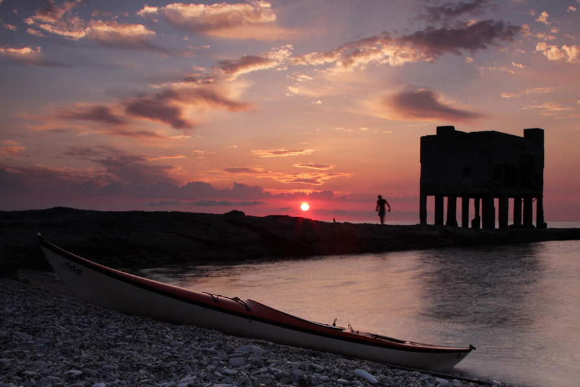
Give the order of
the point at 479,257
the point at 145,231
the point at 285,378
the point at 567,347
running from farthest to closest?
1. the point at 479,257
2. the point at 145,231
3. the point at 567,347
4. the point at 285,378

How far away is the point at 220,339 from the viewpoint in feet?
19.9

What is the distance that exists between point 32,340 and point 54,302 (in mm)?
2517

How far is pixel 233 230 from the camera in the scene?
78.0ft

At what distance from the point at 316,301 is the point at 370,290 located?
2.86 m

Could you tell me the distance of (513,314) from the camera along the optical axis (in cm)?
1148

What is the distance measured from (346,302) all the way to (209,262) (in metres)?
9.42

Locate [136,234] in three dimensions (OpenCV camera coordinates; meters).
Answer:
(-6.75, 1.80, 20.23)

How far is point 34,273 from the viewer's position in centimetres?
1376

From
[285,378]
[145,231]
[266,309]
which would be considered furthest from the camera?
[145,231]

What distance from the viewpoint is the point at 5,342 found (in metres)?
4.95

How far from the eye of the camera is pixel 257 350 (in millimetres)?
5445

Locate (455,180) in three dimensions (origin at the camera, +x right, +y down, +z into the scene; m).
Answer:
(12.71, -1.00, 35.41)

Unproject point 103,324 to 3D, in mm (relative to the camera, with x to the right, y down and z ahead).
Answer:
(-2473, 1744, 6121)

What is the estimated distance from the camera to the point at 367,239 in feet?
90.8

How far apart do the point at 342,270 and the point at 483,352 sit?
11008 millimetres

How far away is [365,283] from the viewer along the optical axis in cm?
1599

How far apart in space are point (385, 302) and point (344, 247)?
45.0ft

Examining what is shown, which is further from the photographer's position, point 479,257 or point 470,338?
point 479,257

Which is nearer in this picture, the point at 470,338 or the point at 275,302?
the point at 470,338

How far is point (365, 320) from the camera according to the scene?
10.6 meters

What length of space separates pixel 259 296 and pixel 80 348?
8.28 m

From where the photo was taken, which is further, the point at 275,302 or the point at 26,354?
the point at 275,302
